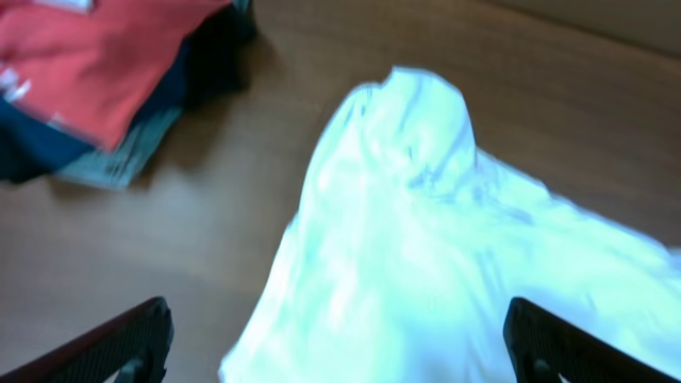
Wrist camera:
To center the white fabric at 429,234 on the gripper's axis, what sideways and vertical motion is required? 9.1 centimeters right, 12.4 centimeters down.
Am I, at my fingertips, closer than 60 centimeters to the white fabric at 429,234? Yep.
